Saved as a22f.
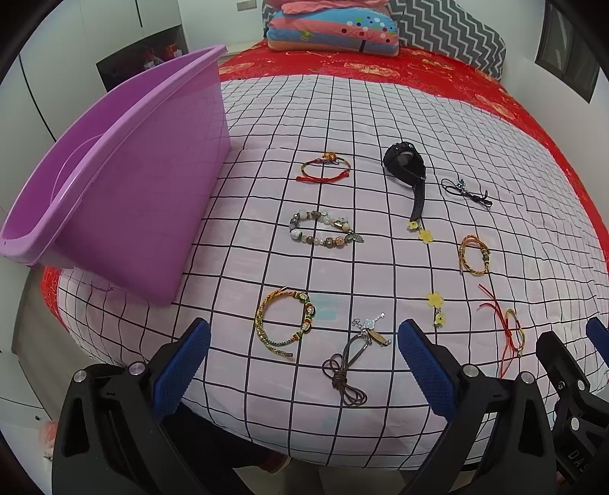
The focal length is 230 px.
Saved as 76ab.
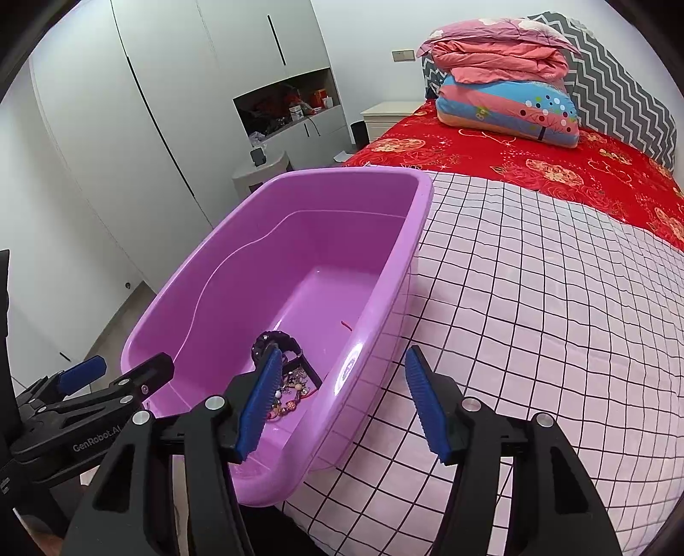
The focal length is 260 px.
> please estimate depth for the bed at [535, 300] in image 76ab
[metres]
0.334
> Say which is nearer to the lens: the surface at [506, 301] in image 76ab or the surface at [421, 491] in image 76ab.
surface at [421, 491] in image 76ab
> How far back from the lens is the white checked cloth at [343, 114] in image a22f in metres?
0.419
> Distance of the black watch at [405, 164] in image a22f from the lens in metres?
0.310
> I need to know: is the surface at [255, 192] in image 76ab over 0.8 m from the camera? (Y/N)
N
